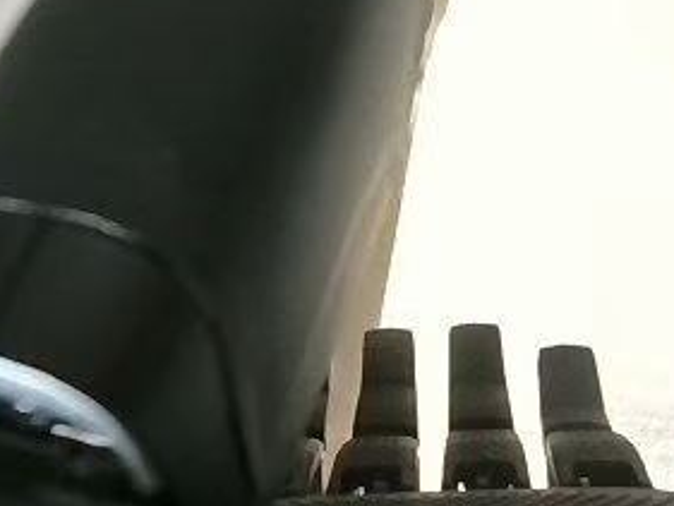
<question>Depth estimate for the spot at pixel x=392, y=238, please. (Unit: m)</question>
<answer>0.753 meters</answer>
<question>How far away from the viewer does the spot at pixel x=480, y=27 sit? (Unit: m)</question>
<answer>0.684 meters</answer>
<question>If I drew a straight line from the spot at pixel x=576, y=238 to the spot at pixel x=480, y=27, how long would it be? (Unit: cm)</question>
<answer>21.6 centimeters</answer>
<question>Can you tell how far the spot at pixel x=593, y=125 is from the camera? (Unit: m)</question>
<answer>0.647 meters</answer>
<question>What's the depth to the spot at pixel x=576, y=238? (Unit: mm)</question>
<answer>668 millimeters</answer>
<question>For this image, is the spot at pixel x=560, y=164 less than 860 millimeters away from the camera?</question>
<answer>yes</answer>
